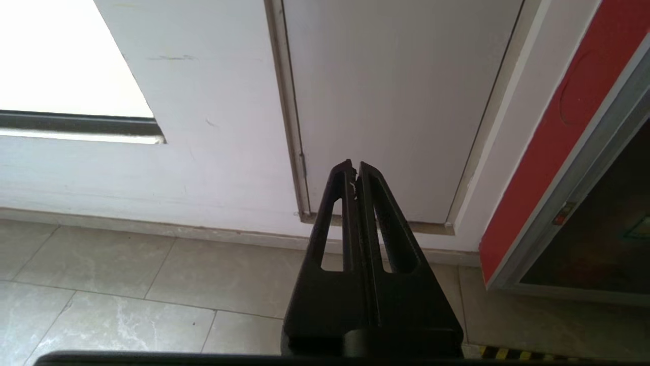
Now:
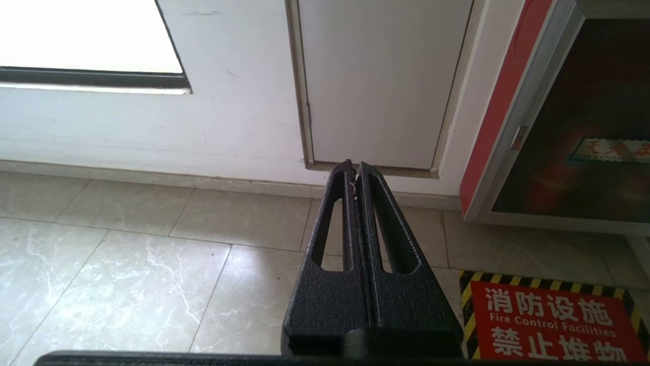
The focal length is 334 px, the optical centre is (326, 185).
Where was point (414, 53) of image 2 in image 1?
[431, 103]
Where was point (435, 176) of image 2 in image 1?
[451, 231]
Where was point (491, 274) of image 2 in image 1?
[519, 351]
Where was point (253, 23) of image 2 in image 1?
[233, 69]
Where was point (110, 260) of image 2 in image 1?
[75, 331]
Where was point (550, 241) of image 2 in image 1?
[585, 307]
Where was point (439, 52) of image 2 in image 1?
[461, 102]
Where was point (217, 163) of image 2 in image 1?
[200, 213]
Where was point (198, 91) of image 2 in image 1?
[172, 141]
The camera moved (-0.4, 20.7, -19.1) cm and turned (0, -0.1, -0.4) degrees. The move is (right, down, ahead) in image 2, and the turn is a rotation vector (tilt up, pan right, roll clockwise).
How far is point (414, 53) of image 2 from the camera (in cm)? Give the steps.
In image 1: (431, 103)
Lens distortion: small
Corrected for the turn = (431, 103) rotated by (0, 0.1, 0.4) degrees = (432, 104)
Disparity in y = 104 − 53 = 51 px
Pixels from centre = 104 − 185 = -81 px
Depth = (focal length × move down − pixels from centre × move ahead) ÷ disparity = (334 × 20.7 − (-81) × (-19.1)) ÷ 51 = (6913.8 − 1547.1) ÷ 51 = 5366.7 ÷ 51 = 105.2 cm
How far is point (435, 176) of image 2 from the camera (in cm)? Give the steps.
In image 1: (451, 231)
Lens distortion: small
Corrected for the turn = (451, 231) rotated by (0, 0.1, 0.4) degrees = (451, 232)
Disparity in y = 232 − 176 = 56 px
Pixels from centre = 232 − 185 = 47 px
Depth = (focal length × move down − pixels from centre × move ahead) ÷ disparity = (334 × 20.7 − 47 × (-19.1)) ÷ 56 = (6913.8 − (-897.7)) ÷ 56 = 7811.5 ÷ 56 = 139.5 cm
